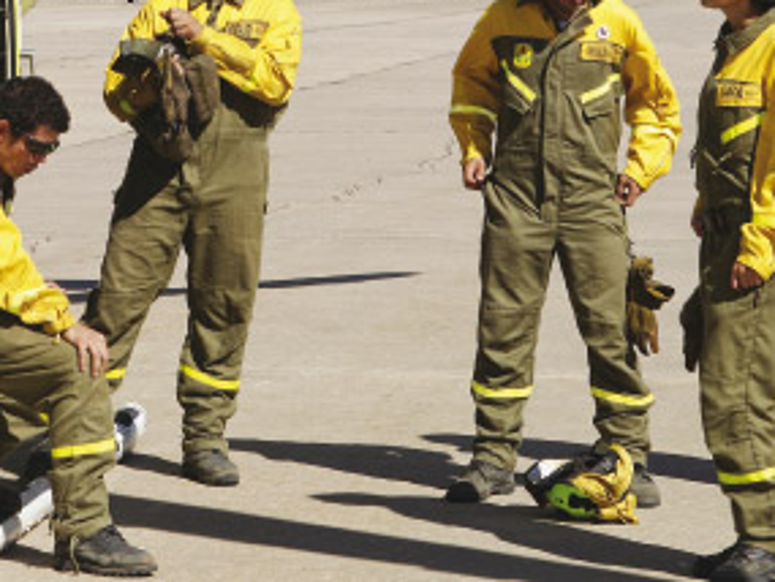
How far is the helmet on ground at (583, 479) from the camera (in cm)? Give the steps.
Edge pixels: (527, 480), (634, 480)
Actual size ≈ 30.9 cm
Apparent size = 634 − 527 = 107 px
Focal length ≈ 2240 px
Depth = focal length × actual size / apparent size = 2240 × 30.9 / 107 = 646.9 cm
